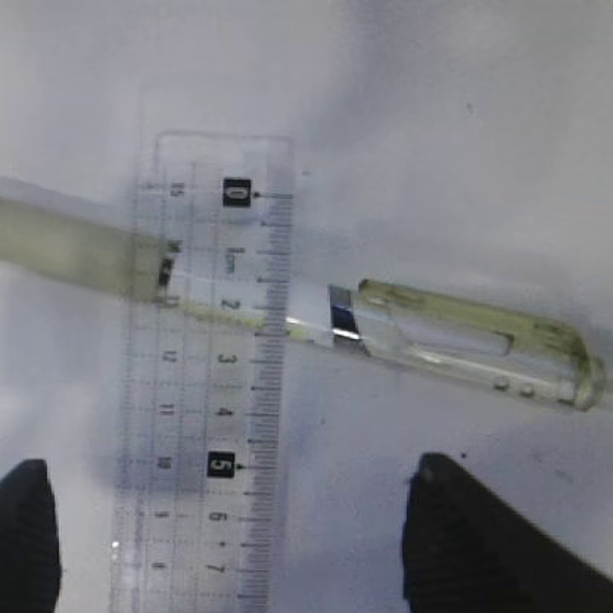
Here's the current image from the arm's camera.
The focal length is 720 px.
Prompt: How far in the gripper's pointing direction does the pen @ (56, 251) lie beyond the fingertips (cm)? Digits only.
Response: 2.9

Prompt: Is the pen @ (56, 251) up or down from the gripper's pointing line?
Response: up

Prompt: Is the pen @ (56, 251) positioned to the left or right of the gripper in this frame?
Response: left

